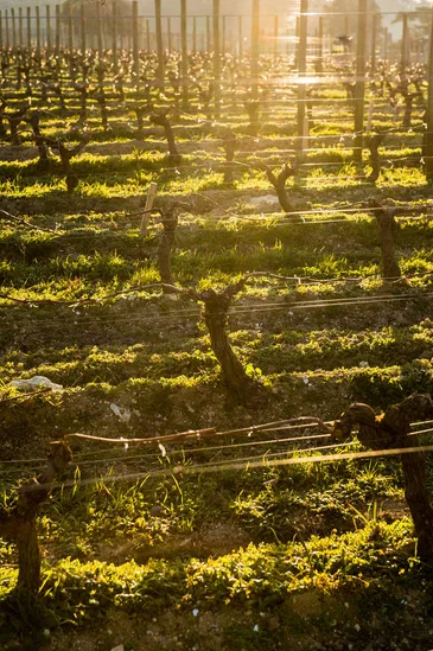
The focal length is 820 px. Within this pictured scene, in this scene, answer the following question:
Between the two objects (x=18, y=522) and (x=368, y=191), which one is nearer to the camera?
(x=18, y=522)

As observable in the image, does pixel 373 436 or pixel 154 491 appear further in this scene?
pixel 154 491

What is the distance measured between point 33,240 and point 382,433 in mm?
7376

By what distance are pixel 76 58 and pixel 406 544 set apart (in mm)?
35031

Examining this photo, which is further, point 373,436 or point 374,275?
point 374,275

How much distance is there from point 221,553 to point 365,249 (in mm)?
6826

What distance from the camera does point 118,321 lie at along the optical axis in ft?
30.3

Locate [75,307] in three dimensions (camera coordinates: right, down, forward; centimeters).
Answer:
(-163, -21, 951)

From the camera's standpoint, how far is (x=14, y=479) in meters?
6.61

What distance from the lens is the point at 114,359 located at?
8074mm

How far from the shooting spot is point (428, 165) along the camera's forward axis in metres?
15.3

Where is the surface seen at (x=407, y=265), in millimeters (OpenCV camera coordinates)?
(2481, -786, 10671)

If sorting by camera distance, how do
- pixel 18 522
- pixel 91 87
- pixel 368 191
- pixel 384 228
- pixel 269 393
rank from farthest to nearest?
pixel 91 87 > pixel 368 191 > pixel 384 228 > pixel 269 393 > pixel 18 522

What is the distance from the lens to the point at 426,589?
5.18 metres

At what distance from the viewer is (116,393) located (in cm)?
741

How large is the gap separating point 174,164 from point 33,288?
726cm

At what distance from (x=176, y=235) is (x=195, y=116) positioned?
13.3 meters

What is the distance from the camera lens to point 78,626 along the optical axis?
4.88 meters

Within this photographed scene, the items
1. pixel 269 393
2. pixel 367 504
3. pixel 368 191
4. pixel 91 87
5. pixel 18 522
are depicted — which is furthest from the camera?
pixel 91 87

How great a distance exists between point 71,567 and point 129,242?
6.95 meters

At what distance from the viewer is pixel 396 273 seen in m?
10.0

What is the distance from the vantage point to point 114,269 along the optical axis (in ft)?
35.0

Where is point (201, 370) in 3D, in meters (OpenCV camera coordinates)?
(-0.15, 0.43, 7.89)
